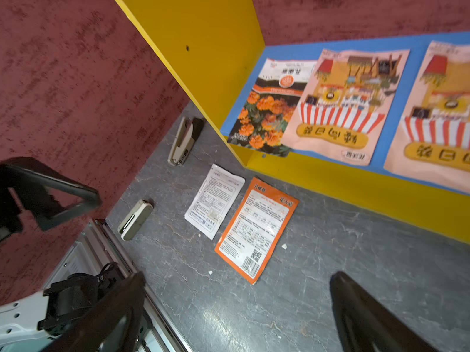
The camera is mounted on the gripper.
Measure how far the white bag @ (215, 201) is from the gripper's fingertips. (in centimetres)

37.4 cm

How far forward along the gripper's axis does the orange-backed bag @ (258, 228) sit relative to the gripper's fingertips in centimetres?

24.6 cm

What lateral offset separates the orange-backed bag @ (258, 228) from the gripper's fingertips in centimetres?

Right 4.6 cm

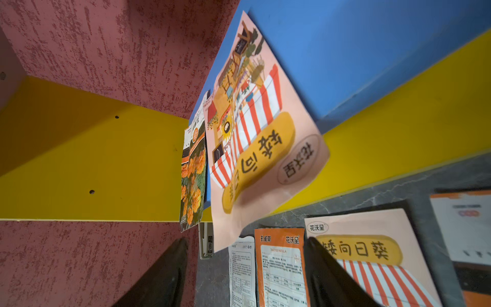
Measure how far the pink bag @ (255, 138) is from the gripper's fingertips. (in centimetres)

6.0 cm

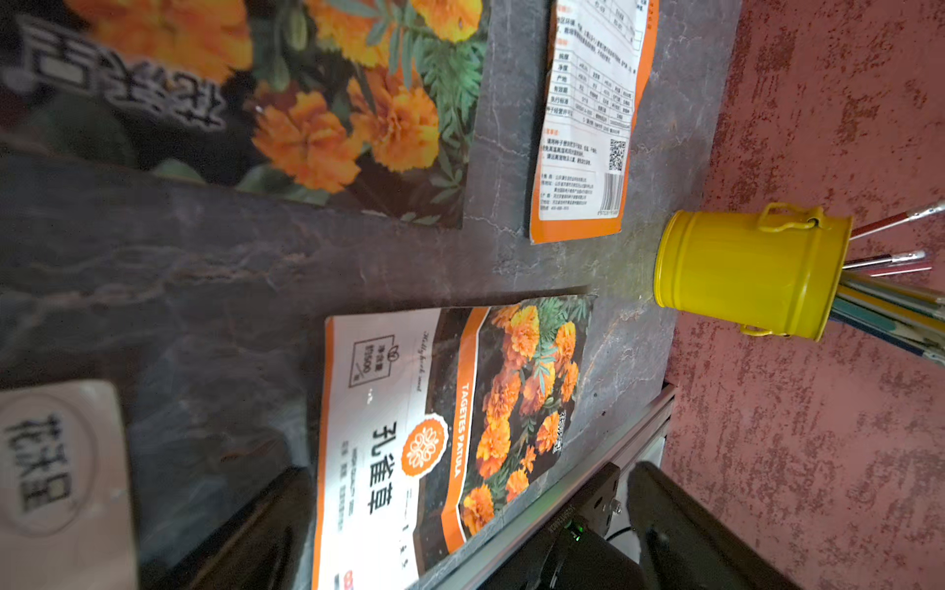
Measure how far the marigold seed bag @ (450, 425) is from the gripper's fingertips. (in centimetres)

5.4 cm

